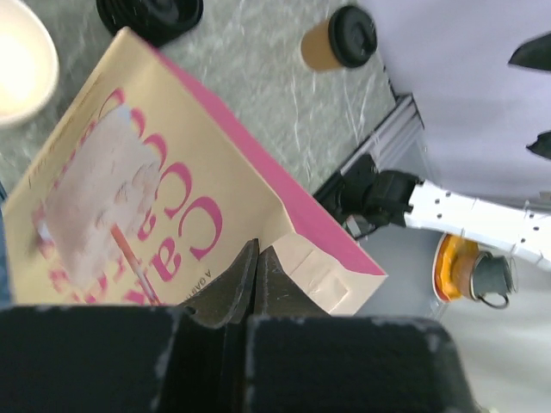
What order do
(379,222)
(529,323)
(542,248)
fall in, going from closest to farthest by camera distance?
(542,248) → (379,222) → (529,323)

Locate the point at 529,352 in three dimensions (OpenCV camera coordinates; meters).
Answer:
(0.805, 0.455, 1.054)

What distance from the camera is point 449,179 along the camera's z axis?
81.5 cm

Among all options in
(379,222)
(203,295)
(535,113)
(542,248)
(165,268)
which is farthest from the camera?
(535,113)

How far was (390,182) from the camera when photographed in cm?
52.4

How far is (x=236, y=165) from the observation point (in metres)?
0.168

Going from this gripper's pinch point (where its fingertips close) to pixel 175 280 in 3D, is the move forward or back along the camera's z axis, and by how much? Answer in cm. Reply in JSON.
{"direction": "forward", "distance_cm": 2.4}

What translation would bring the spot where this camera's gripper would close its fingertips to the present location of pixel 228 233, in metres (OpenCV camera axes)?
(-0.016, -0.006, 0.010)

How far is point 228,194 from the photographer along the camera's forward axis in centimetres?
16.6

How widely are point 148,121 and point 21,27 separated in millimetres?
105

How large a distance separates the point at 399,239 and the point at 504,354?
76.7 cm

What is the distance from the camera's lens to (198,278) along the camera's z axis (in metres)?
0.164

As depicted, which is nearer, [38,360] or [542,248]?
[38,360]

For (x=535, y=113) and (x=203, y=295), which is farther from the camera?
(x=535, y=113)

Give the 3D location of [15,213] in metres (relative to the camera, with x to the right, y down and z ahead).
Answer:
(-0.242, 0.005, 0.311)

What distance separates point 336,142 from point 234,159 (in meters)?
0.475

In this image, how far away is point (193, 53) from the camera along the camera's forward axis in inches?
17.44

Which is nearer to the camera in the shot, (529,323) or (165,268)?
(165,268)

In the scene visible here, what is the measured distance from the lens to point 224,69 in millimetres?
471

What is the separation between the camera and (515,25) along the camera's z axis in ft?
1.705

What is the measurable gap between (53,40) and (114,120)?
0.657 ft

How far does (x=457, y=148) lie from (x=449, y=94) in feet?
0.437

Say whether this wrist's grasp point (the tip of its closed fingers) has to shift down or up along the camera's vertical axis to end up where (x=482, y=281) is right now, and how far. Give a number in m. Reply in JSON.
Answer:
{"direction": "down", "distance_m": 0.159}

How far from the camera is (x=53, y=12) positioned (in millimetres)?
351

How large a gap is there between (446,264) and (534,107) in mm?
405

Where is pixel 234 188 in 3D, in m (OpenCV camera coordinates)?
(-0.019, -0.010, 0.164)

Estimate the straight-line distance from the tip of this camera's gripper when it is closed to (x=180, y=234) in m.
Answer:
0.053
